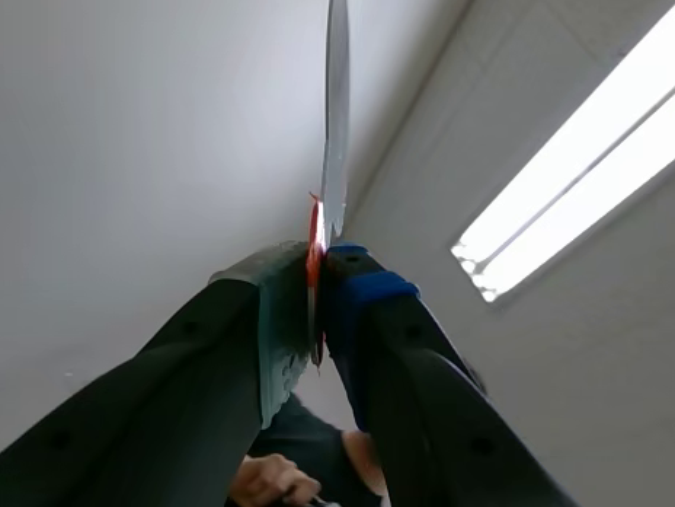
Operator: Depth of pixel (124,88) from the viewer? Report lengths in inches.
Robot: 49.5 in.
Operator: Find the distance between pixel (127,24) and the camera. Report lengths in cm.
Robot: 112.6 cm.
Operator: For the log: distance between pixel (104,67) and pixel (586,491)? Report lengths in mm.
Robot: 2016 mm.
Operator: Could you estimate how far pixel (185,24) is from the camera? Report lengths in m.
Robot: 1.192 m.
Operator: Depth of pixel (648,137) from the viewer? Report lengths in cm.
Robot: 127.7 cm.
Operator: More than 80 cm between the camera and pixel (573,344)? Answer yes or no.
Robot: Yes.
